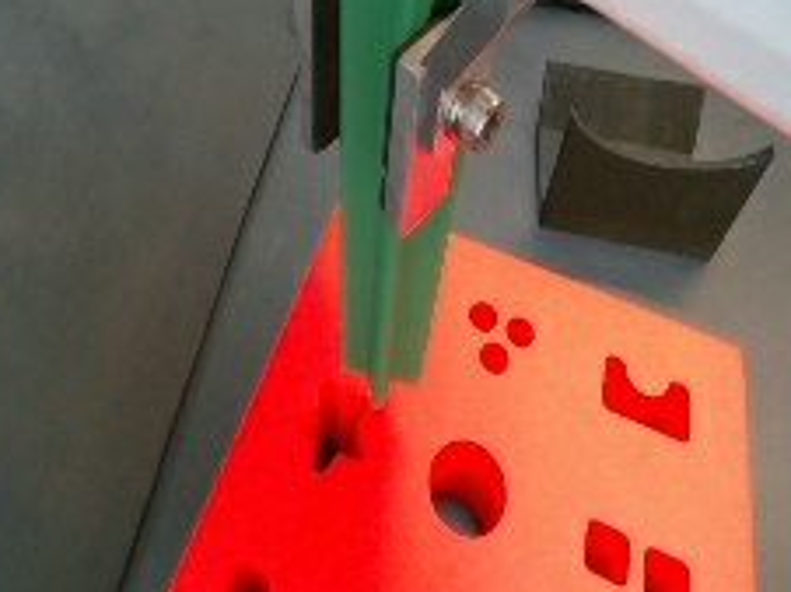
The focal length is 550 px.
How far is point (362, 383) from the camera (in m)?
0.276
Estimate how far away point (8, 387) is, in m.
0.254
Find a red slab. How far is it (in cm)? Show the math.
Pixel: (593, 446)
Edge pixels: (225, 471), (747, 471)
Span in the image = 747 - 225 = 522 px
Actual span ≈ 24.4 cm
Distance from the camera = focal length · actual span / span in the image = 550 · 24.4 / 522 = 25.7 cm
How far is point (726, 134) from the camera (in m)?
0.446
